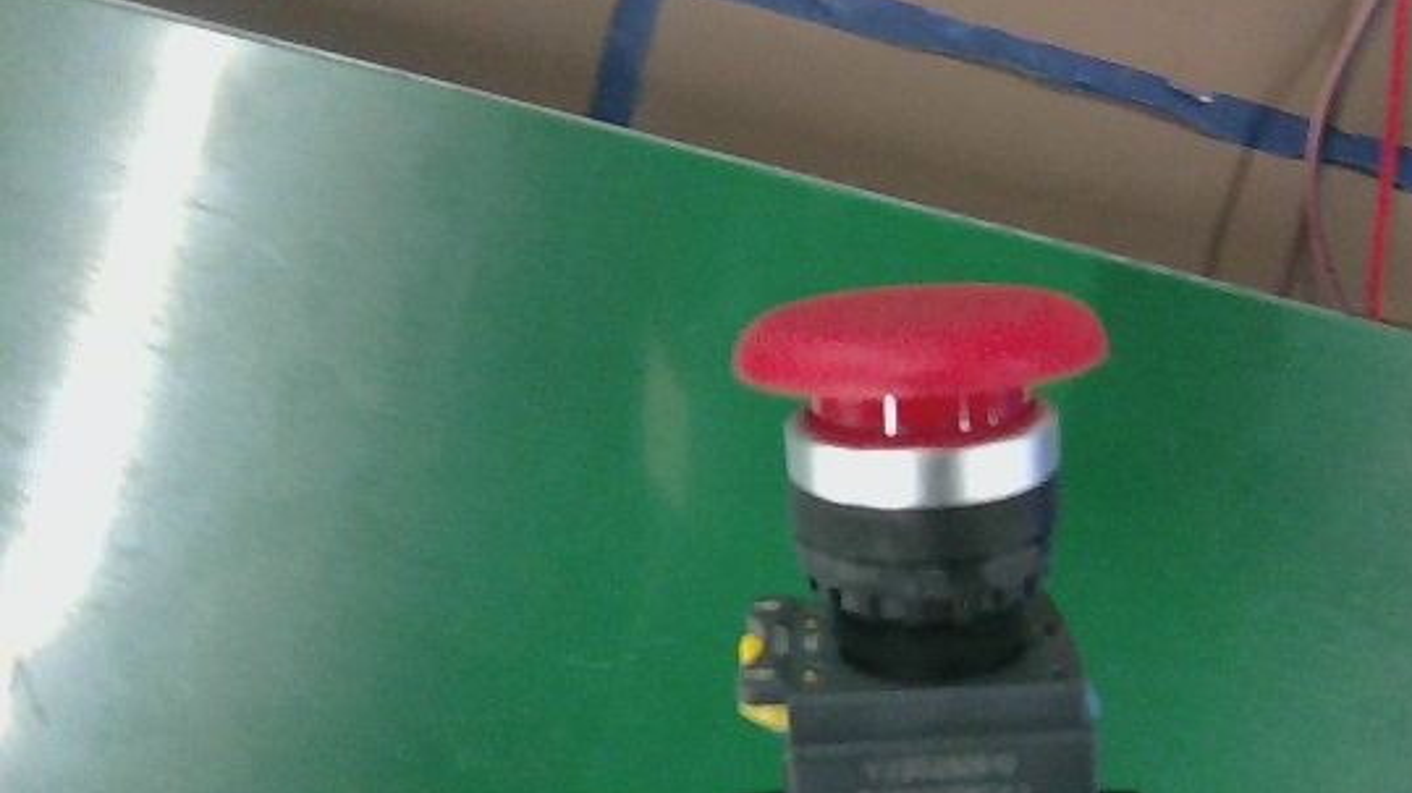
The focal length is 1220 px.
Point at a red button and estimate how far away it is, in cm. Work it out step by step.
Position in the image: (939, 362)
Opposite edges: (734, 366), (1093, 366)
Apparent span = 1093 − 734 = 359 px
Real span ≈ 3.9 cm
Distance from the camera = focal length × real span ÷ apparent span = 1220 × 3.9 ÷ 359 = 13.3 cm
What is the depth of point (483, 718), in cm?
22.8
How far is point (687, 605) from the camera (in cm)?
22.6
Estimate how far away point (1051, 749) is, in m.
0.132
